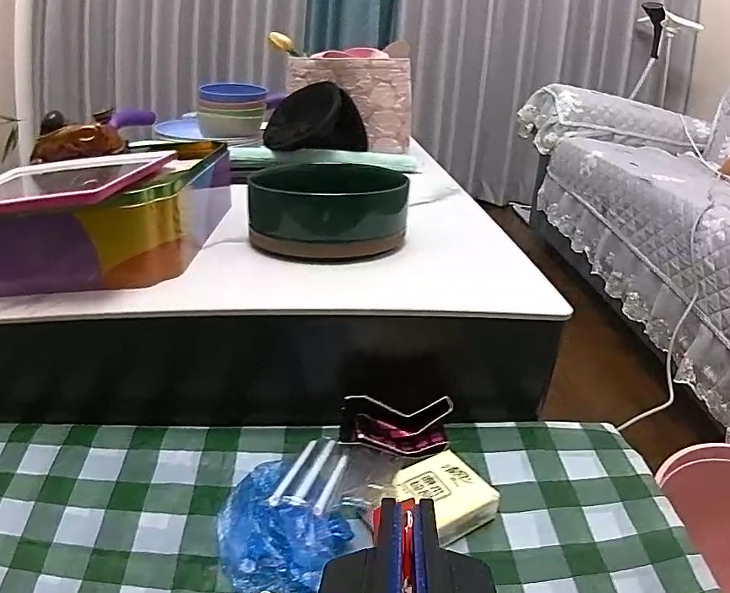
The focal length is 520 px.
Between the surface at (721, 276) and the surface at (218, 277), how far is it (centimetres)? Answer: Around 86.4 cm.
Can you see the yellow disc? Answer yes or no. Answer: No.
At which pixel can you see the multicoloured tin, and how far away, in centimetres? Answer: (89, 231), 35.1 cm
